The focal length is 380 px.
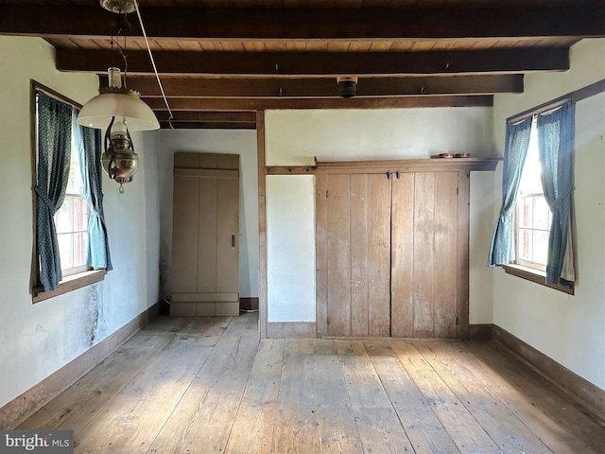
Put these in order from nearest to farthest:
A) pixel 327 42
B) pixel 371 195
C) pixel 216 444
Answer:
pixel 216 444 → pixel 327 42 → pixel 371 195

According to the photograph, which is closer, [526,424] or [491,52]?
[526,424]

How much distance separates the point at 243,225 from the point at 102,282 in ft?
7.12

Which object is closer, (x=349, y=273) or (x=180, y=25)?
(x=180, y=25)

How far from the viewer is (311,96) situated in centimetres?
376

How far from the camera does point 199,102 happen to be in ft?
13.8

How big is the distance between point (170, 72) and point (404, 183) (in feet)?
8.41

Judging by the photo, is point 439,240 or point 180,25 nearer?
point 180,25

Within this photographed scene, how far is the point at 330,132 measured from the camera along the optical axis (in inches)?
170

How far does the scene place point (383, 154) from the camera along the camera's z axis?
14.0ft

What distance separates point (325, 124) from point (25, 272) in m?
3.11

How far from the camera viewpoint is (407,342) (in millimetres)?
4191

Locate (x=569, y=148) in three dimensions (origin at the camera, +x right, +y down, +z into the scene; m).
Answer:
(2.05, -0.60, 2.94)

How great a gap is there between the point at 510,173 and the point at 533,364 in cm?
176

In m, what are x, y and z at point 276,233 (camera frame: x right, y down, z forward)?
(-0.30, 0.07, 4.36)

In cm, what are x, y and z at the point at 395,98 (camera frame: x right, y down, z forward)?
(102, -140, 420)

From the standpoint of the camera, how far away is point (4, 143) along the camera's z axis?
2480mm

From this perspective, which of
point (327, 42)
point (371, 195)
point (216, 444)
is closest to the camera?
point (216, 444)

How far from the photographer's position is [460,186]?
13.8 feet

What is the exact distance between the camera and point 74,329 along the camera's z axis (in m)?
3.24

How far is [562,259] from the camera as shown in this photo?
294 centimetres

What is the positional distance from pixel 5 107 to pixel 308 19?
2.04m

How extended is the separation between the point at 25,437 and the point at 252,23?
2.97 metres
